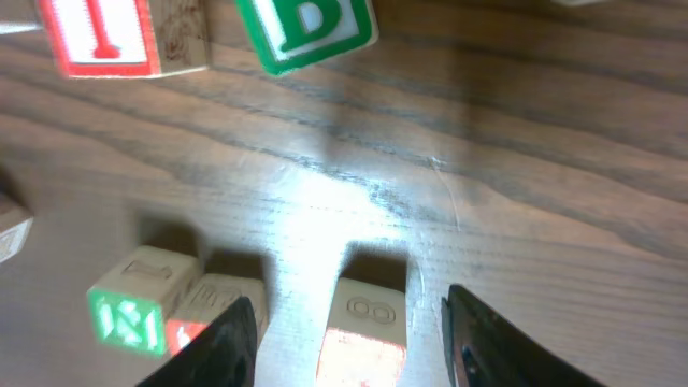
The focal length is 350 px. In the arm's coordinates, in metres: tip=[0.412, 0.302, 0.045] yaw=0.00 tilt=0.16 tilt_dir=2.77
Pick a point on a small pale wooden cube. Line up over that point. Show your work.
Small pale wooden cube: pixel (17, 219)
Going straight down, the gripper lands at: (360, 234)
Offset right in the picture ≈ -0.156 m
Offset up in the picture ≈ -0.003 m
Picture right, in the arm's axes = (cos(yaw), sin(yaw)) = (cos(0.00), sin(0.00)) = (1.000, 0.000)
Picture up, in the arm's axes = (-sin(yaw), cos(yaw)) = (0.000, 1.000)
Move = offset right × picture right + offset up × picture up = -0.156 × (1.000, 0.000) + (-0.003) × (0.000, 1.000) = (-0.156, -0.003) m
New position = tip + move = (0.412, 0.302) + (-0.156, -0.003) = (0.256, 0.299) m
Length of the move = √((-0.156)² + (-0.003)²) = 0.156 m
Lined up before the move (within 0.02 m)? 0.156 ≥ 0.02, so no
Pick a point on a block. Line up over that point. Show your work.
Block: pixel (118, 38)
Going straight down, the gripper lands at: (360, 234)
Offset right in the picture ≈ -0.063 m
Offset up in the picture ≈ 0.071 m
Picture right, in the arm's axes = (cos(yaw), sin(yaw)) = (cos(0.00), sin(0.00)) = (1.000, 0.000)
Picture up, in the arm's axes = (-sin(yaw), cos(yaw)) = (0.000, 1.000)
Move = offset right × picture right + offset up × picture up = -0.063 × (1.000, 0.000) + 0.071 × (0.000, 1.000) = (-0.063, 0.071) m
New position = tip + move = (0.412, 0.302) + (-0.063, 0.071) = (0.349, 0.373) m
Length of the move = √((-0.063)² + 0.071²) = 0.095 m
Lined up before the move (within 0.02 m)? 0.095 ≥ 0.02, so no
